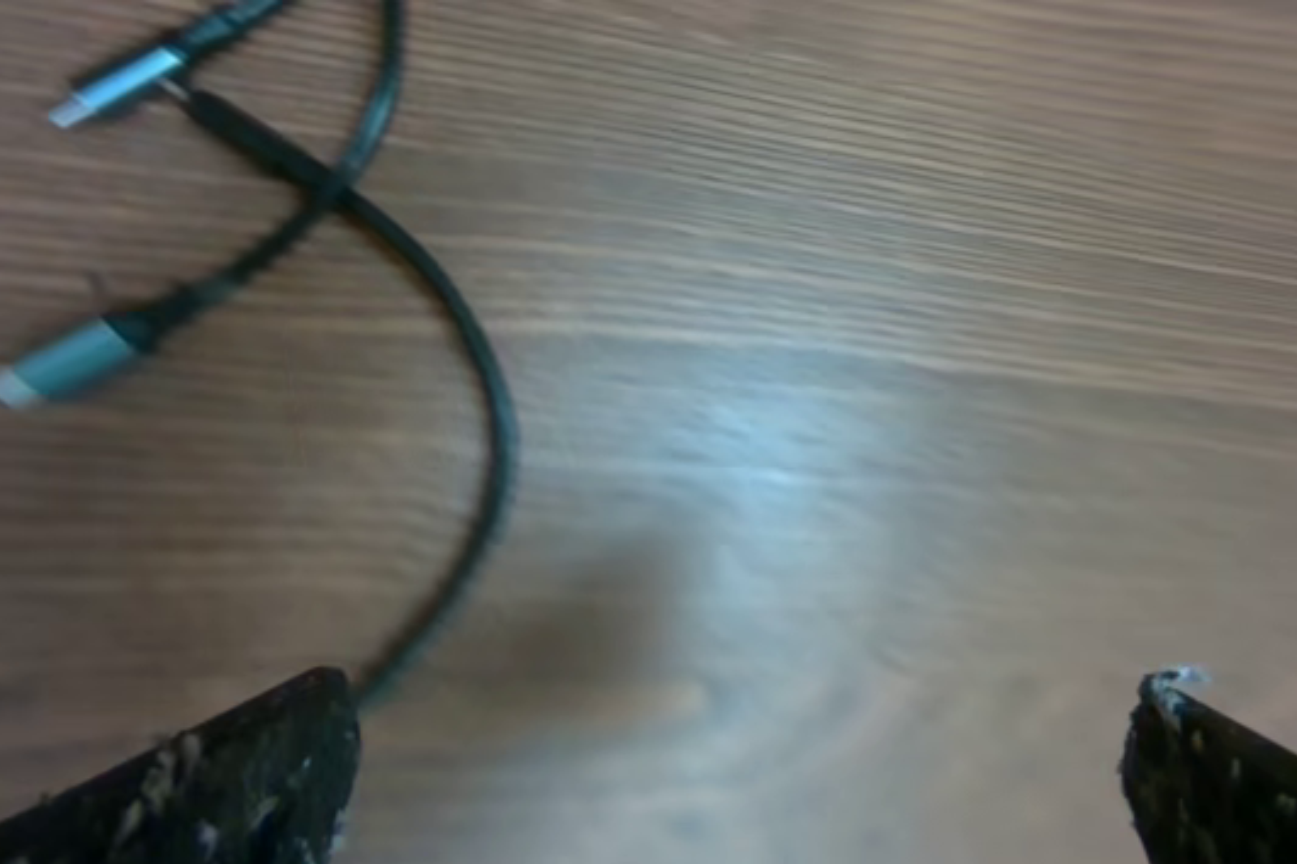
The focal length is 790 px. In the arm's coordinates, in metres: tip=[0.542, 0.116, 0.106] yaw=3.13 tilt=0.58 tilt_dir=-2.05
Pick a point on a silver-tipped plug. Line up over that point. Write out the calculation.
Silver-tipped plug: pixel (108, 88)
Going straight down, the gripper lands at: (622, 595)
Error right in the picture: about -0.115 m
Error up in the picture: about 0.113 m
Picture right, in the arm's axes = (cos(yaw), sin(yaw)) = (cos(3.13), sin(3.13)) = (-1.000, 0.012)
Picture up, in the arm's axes = (-sin(yaw), cos(yaw)) = (-0.012, -1.000)
Move = error right * picture right + error up * picture up = -0.115 * (-1.000, 0.012) + 0.113 * (-0.012, -1.000) = (0.114, -0.114) m
New position = tip + move = (0.542, 0.116) + (0.114, -0.114) = (0.656, 0.002) m
Length of the move = sqrt(0.114^2 + (-0.114)^2) = 0.161 m
Lined up before moving (within 0.02 m)? 0.161 >= 0.02, so no
